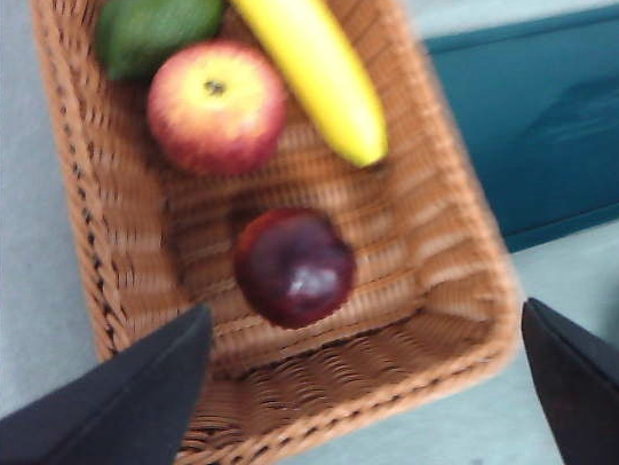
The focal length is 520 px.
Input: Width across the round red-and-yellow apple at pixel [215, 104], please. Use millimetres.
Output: 66 millimetres.
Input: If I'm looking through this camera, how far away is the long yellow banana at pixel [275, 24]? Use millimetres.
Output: 287 millimetres.
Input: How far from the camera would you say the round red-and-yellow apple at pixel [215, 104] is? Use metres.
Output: 0.251 metres.
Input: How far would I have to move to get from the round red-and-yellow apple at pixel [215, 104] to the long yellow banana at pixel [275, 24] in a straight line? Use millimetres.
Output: 65 millimetres.
